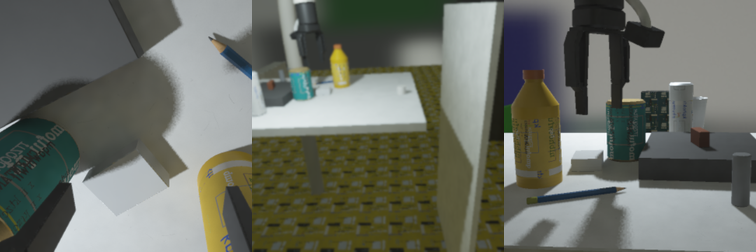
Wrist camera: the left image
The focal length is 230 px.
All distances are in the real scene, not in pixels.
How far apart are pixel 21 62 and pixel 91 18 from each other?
2.35 inches

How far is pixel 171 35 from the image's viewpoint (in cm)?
18.3

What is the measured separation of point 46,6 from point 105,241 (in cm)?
25.3

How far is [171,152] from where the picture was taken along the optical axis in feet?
0.73

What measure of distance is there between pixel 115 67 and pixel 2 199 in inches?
4.19

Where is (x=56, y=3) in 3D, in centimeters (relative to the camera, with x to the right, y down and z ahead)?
(-4.3, -7.8, 15.8)

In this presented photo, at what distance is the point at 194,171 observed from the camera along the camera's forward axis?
228 mm

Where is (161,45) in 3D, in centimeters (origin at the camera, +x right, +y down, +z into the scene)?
(2.9, -6.5, 18.7)

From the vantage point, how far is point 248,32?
170 mm

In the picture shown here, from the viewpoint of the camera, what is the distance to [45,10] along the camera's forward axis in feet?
0.53

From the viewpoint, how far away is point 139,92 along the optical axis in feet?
0.68

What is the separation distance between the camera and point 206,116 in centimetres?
20.3

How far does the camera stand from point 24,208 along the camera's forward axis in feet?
0.51

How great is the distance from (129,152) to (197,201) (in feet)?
0.33

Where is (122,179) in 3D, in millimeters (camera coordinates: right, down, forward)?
(-3, 50, 220)

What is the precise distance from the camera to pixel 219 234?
14.7 centimetres
